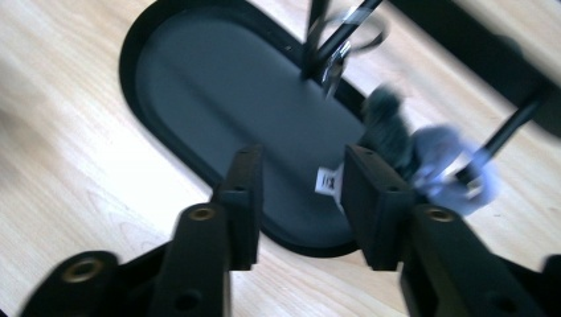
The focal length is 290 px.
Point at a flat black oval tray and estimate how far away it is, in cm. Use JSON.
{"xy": [199, 85], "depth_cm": 28.9}
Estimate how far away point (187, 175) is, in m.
0.286
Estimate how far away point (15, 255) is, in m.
0.283
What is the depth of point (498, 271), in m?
0.052
